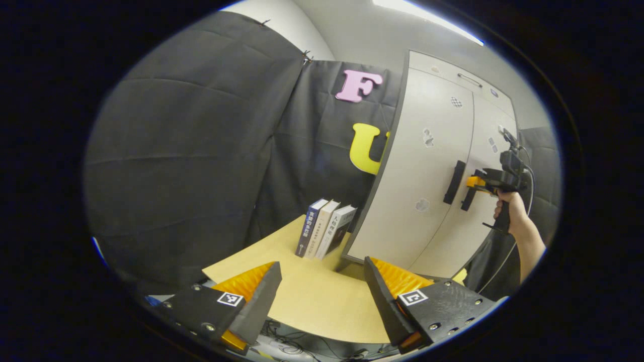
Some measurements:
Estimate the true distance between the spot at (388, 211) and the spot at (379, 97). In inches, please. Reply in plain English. The straight-line distance between the spot at (388, 211) and the spot at (379, 97) is 32.4 inches.
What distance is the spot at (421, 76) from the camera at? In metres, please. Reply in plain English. The spot at (421, 76) sits 0.315 metres from the camera.
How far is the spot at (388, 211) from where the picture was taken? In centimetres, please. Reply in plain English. The z-distance from the camera to the spot at (388, 211) is 42.0 centimetres.
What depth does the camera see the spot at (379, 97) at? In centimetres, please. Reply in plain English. The spot at (379, 97) lies at roughly 82.6 centimetres from the camera.
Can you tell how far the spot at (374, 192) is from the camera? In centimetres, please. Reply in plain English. The spot at (374, 192) has a depth from the camera of 42.3 centimetres.
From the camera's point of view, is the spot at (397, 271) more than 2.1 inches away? Yep.
